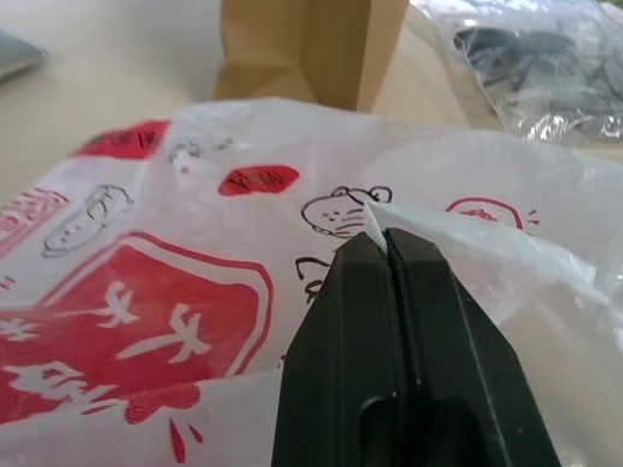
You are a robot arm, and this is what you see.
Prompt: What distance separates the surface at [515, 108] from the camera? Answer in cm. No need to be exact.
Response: 36 cm

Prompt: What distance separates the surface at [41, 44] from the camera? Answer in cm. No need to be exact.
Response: 35 cm

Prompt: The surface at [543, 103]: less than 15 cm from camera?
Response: no

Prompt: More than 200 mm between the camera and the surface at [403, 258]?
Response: no

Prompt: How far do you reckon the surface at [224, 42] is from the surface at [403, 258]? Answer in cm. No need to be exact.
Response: 27 cm

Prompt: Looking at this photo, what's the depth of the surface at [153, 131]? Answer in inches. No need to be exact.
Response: 8 in

